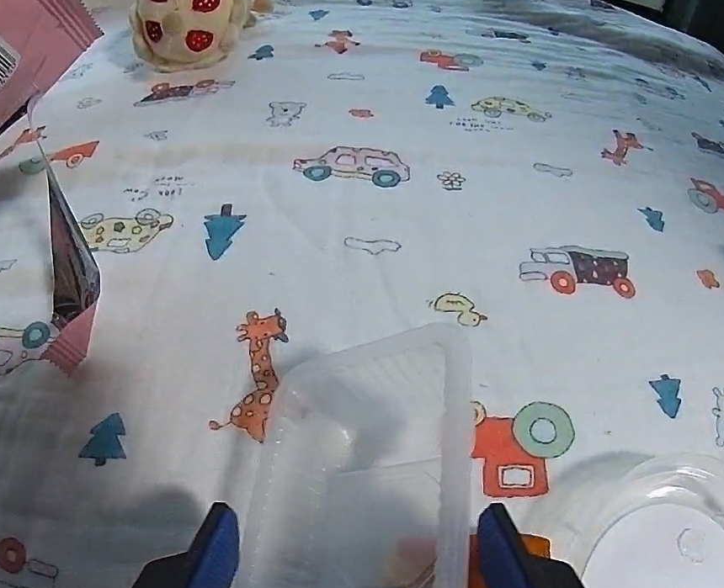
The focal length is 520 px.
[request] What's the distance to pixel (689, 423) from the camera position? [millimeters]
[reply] It's 161 mm away.
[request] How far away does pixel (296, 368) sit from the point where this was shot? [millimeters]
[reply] The camera is 166 mm from pixel (296, 368).
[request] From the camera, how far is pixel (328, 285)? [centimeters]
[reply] Close to 19.3 cm.
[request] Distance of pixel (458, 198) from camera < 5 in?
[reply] nope
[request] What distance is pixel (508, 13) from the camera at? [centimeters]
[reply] I'd say 43.2 cm.
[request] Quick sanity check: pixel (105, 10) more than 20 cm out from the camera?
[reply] yep
